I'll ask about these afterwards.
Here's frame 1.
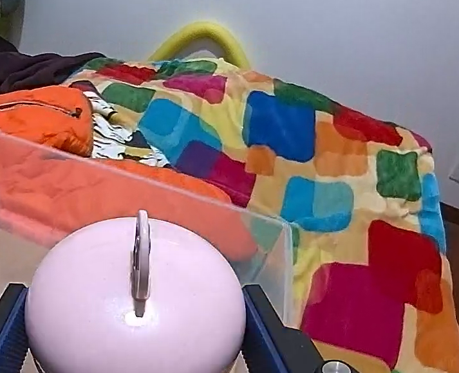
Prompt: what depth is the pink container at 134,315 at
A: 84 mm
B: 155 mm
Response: A

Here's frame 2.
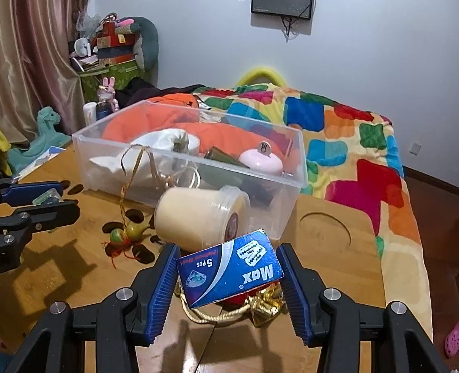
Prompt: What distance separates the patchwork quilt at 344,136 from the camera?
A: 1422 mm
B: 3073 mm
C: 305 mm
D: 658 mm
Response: D

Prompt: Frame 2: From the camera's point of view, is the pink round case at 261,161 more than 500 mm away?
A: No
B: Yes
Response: A

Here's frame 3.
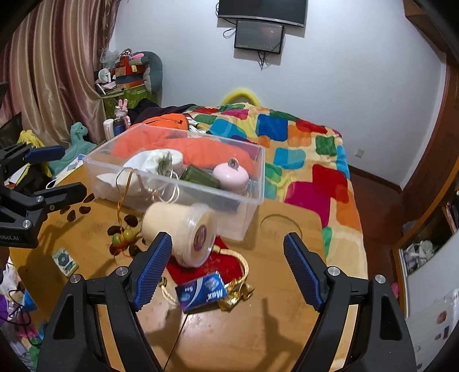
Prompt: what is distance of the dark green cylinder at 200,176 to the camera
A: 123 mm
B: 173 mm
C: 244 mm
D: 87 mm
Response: C

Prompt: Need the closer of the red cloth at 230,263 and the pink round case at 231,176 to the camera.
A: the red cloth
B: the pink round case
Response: A

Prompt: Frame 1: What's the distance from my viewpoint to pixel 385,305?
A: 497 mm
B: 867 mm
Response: A

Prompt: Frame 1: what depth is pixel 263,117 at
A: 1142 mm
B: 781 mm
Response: B

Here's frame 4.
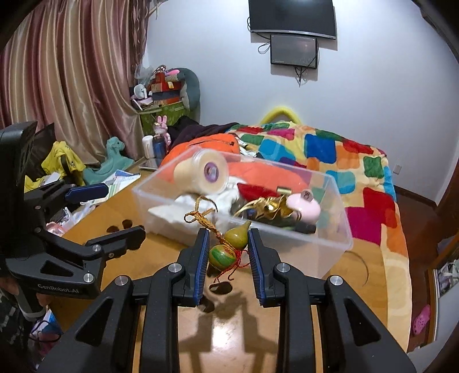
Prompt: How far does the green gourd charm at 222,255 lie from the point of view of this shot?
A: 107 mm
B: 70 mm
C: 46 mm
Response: A

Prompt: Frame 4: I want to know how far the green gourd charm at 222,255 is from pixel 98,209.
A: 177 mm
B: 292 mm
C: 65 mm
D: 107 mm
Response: B

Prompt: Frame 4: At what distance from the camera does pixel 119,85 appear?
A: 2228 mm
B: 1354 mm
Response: B

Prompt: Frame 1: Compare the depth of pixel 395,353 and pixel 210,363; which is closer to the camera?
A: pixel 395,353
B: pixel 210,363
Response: B

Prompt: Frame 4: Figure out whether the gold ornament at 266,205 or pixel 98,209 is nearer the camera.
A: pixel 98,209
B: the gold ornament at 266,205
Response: B

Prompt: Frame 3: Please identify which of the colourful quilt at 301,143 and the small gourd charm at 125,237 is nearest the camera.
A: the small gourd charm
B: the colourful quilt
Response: A

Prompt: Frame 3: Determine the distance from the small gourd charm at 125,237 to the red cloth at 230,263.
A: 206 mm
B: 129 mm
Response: B

